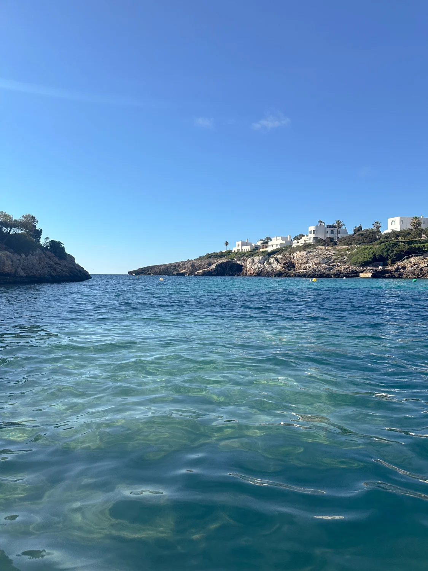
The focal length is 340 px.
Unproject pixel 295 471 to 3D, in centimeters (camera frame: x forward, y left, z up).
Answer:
(416, -100, -229)

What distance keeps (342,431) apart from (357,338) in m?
8.18

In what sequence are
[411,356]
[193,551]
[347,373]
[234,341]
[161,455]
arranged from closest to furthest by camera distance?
[193,551] → [161,455] → [347,373] → [411,356] → [234,341]

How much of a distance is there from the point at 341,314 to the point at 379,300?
11264 mm

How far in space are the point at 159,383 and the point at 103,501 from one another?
3986 millimetres

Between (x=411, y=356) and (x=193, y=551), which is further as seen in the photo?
(x=411, y=356)

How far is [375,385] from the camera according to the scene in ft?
24.2

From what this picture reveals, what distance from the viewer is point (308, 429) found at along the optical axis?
5.26 metres

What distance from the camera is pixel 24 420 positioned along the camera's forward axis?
563 cm

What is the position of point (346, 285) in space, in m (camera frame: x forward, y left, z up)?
(56.88, -22.48, 0.03)

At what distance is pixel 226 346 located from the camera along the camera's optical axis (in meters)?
11.3

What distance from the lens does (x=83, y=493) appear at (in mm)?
3730

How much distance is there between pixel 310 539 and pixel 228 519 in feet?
2.56

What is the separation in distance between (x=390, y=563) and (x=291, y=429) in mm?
2433

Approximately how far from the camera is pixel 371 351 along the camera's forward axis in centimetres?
1052

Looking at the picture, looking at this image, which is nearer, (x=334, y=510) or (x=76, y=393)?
(x=334, y=510)

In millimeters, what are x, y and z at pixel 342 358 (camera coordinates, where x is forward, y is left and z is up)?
(9758, -3735, -2105)

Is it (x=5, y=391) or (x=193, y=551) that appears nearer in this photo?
(x=193, y=551)

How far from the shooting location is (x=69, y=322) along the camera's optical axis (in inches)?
663

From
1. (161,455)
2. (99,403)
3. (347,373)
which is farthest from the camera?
(347,373)

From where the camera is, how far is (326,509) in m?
3.43

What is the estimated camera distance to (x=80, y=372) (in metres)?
8.38

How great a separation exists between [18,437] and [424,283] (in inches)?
2641
